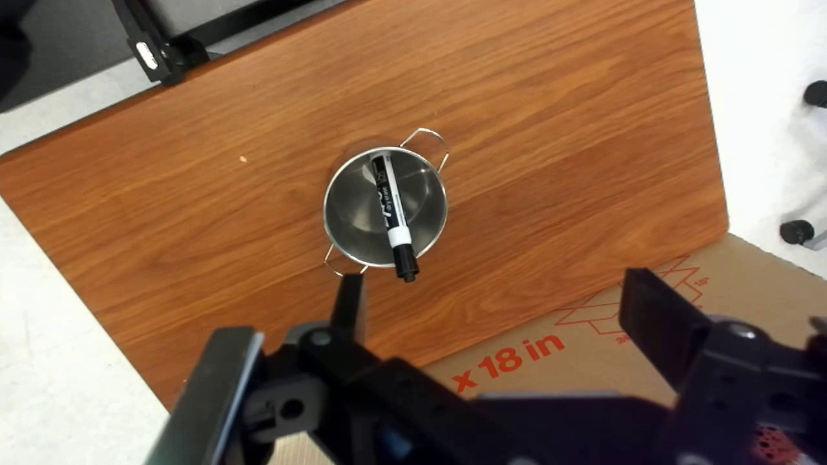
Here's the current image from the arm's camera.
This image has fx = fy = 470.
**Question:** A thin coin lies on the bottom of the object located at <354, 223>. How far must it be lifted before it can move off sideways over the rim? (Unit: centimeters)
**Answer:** 6.2 centimeters

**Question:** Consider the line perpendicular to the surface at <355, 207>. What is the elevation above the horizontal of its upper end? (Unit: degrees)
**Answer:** 82 deg

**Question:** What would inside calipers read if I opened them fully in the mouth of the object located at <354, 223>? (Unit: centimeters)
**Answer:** 9.2 centimeters

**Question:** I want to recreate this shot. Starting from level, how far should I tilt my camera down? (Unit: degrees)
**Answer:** 68 deg

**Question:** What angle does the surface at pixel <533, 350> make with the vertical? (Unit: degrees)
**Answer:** 2 deg

